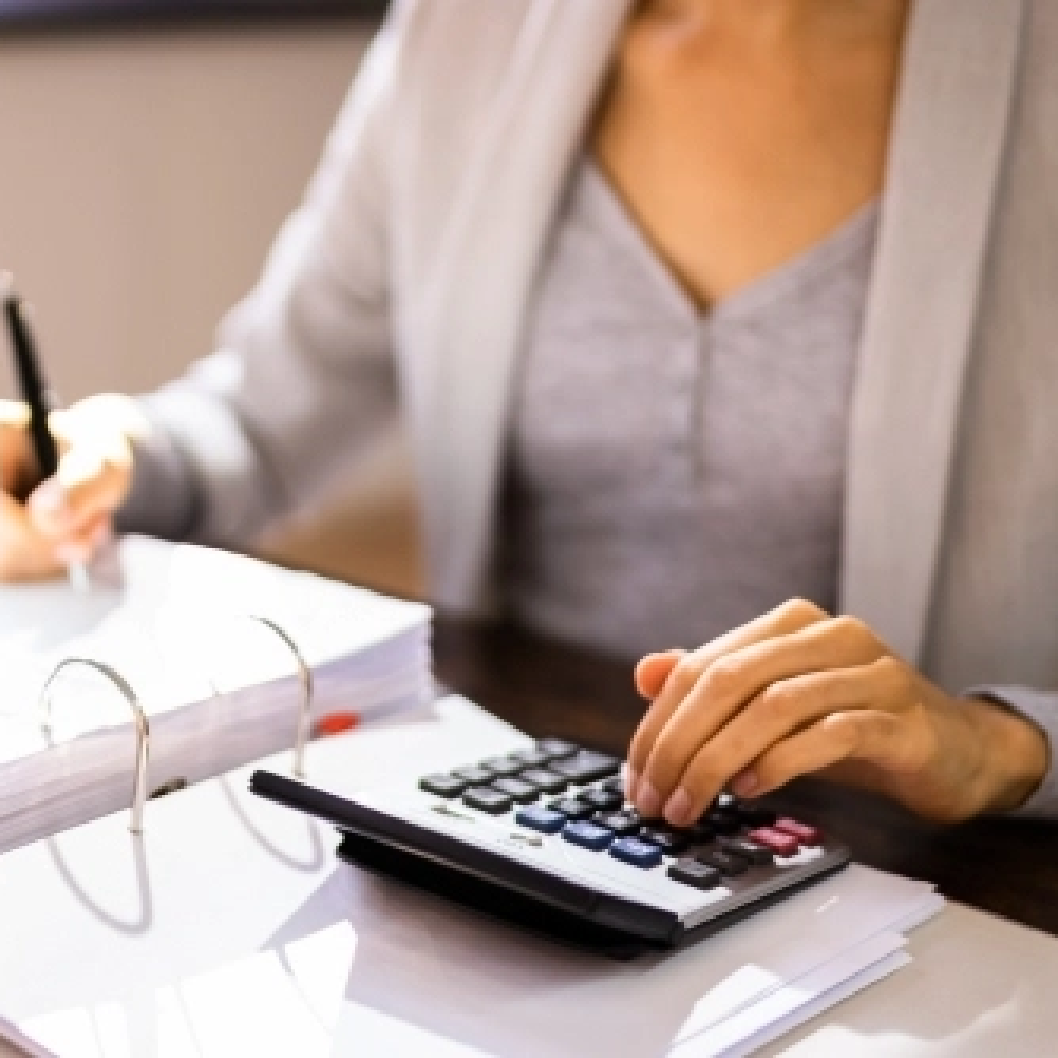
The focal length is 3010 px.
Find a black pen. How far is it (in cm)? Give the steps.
Location: (33, 394)
Endpoints: (4, 274), (80, 590)
Span in pixels = √((80 - 4)² + (590 - 274)²) = 325 px
Real span ≈ 13.5 cm
Depth = focal length × real span / span in pixels = 3010 × 13.5 / 325 = 125.0 cm
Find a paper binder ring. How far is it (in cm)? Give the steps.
Location: (137, 723)
Endpoints: (74, 660), (144, 828)
Span in pixels = √((144 - 74)² + (828 - 660)²) = 182 px
Real span ≈ 5.9 cm
Depth = focal length × real span / span in pixels = 3010 × 5.9 / 182 = 97.6 cm
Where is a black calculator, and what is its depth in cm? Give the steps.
Location: (568, 847)
Endpoints: (251, 790), (841, 866)
Span in pixels = √((841 - 251)² + (866 - 790)²) = 595 px
Real span ≈ 18.5 cm
Depth = focal length × real span / span in pixels = 3010 × 18.5 / 595 = 93.6 cm
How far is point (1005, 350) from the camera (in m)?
1.277
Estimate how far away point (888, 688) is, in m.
1.003
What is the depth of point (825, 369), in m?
1.339
